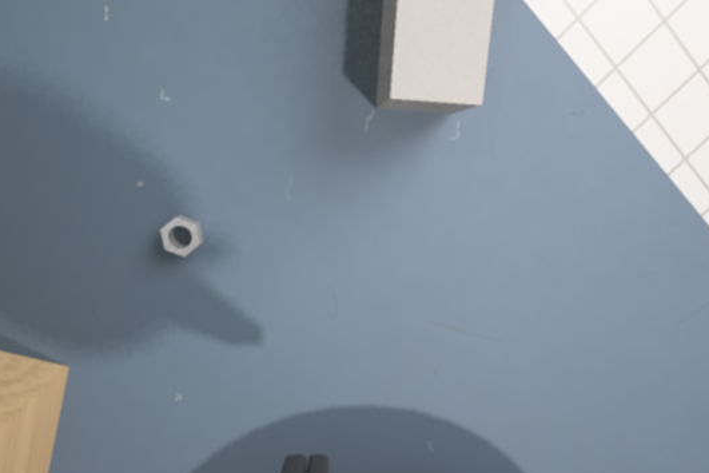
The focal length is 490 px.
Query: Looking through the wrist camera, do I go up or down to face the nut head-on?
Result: It has to go up to point at the nut.
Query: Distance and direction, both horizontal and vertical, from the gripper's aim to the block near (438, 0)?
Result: Move 3.9 cm to the right and 13.3 cm up.
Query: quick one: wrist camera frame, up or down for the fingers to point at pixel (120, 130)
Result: It has to go up to point at pixel (120, 130).
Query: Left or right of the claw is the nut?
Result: Left, as far as I can tell.
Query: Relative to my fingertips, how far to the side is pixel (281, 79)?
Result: Best guess: 1.2 cm to the left.
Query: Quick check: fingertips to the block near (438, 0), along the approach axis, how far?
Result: Around 2.8 cm forward.
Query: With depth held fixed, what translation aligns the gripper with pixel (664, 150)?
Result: 13.8 cm to the right and 9.1 cm up to line up with pixel (664, 150).
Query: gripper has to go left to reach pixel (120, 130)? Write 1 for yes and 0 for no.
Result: 1
